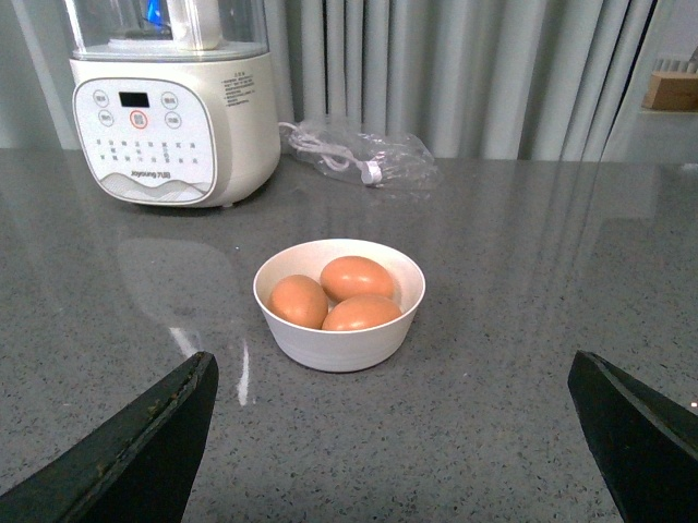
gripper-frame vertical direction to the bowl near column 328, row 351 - Down.
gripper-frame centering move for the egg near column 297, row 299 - Left by 44 mm, down by 96 mm.
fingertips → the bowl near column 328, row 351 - 172 mm.
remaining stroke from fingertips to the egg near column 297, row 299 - 167 mm.
